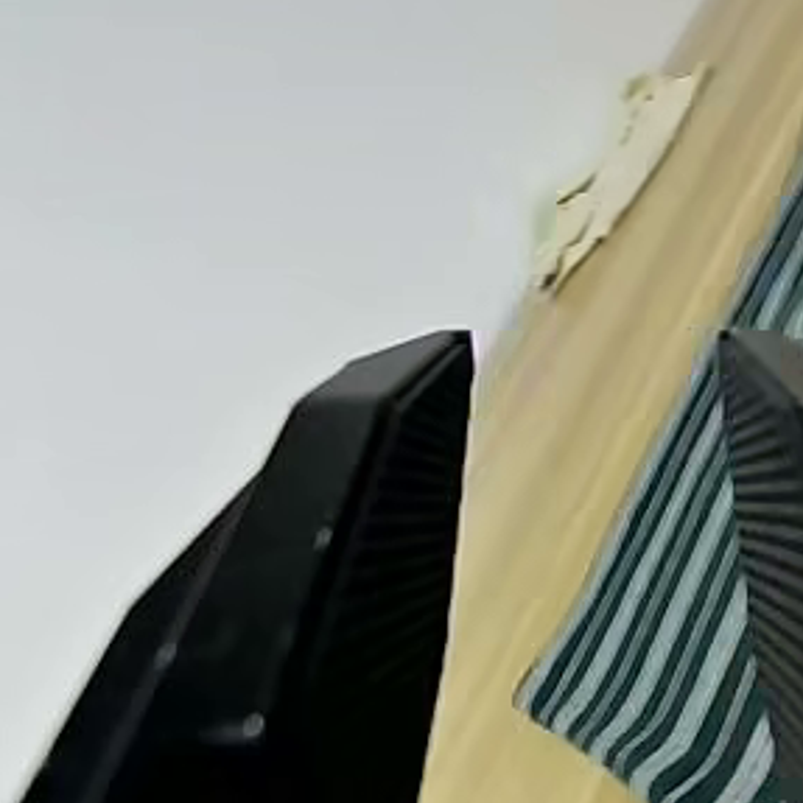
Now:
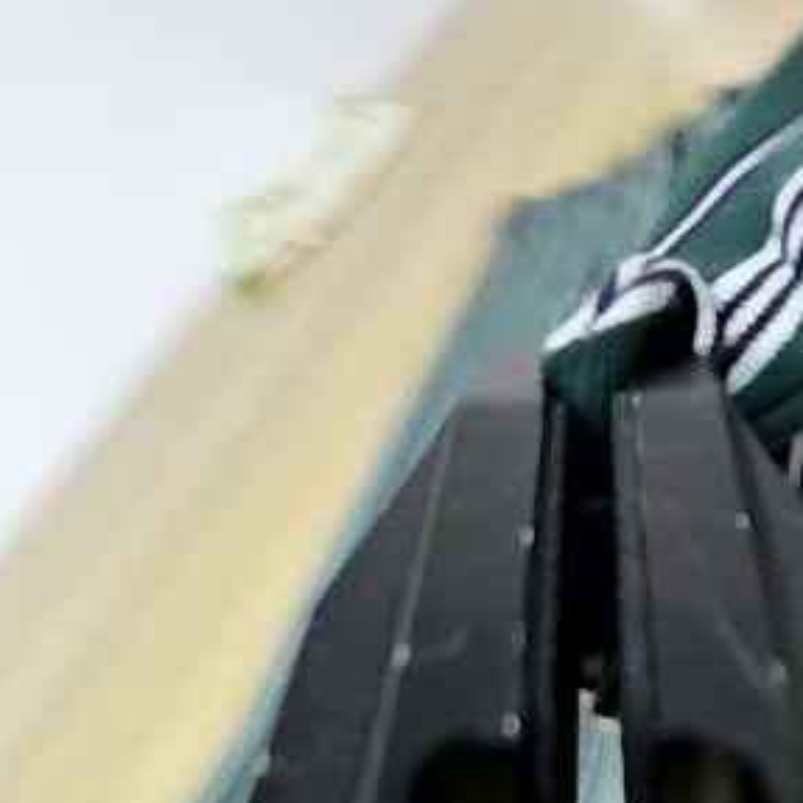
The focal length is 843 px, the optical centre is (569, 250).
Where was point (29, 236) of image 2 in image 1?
[364, 271]
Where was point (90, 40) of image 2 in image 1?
[391, 81]
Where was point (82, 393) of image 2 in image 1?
hidden
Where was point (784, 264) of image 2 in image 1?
moved
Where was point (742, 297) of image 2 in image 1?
moved
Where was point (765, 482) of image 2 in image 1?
on the gripper
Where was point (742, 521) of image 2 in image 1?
on the gripper
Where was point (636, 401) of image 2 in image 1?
on the gripper
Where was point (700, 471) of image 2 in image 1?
on the gripper
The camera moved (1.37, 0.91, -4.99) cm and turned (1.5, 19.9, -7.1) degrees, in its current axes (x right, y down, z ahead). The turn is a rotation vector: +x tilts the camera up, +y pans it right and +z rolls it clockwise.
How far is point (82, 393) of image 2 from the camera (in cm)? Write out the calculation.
Match in image 1: hidden, so can't triangulate
Estimated depth ≈ 64.7 cm
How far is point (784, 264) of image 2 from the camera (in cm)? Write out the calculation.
Match in image 1: it moved, so can't triangulate
Estimated depth ≈ 9.7 cm
